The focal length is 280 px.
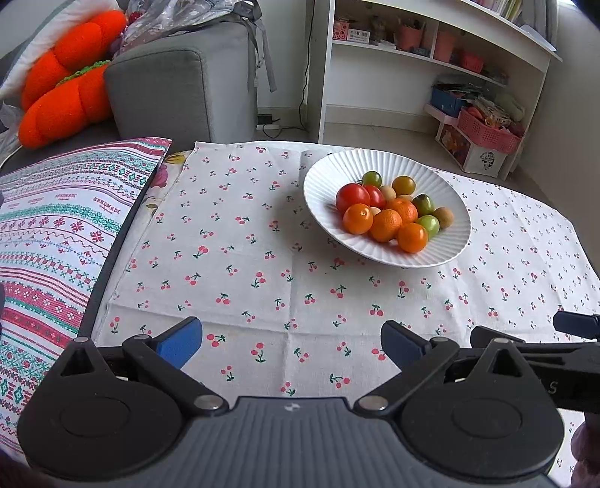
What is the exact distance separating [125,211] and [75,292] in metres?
0.130

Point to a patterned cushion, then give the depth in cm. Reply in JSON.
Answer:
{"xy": [56, 240], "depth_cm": 22.7}

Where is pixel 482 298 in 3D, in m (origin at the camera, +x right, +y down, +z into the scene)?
(0.230, 0.049, 0.277)

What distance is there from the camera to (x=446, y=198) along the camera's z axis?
0.333 metres

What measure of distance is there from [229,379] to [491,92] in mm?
1559

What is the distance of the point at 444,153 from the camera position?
3.892 ft

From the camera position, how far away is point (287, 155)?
1.418 ft

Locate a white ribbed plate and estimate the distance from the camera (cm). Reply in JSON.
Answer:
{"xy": [326, 176], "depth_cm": 34.8}

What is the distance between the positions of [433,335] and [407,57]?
1349 millimetres

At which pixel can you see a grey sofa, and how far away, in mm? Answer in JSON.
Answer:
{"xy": [176, 86], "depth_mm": 354}

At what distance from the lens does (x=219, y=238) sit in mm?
322

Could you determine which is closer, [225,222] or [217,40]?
[225,222]

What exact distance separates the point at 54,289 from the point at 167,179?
0.253 m

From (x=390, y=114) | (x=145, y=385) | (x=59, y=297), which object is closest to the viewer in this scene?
(x=145, y=385)

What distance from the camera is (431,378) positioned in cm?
6.8

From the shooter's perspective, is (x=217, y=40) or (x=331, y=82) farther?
(x=331, y=82)

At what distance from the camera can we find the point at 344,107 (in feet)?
4.044

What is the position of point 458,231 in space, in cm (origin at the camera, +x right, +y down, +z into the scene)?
(19.9, -3.1, 29.1)

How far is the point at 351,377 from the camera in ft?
0.742

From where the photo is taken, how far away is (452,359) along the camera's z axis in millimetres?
78
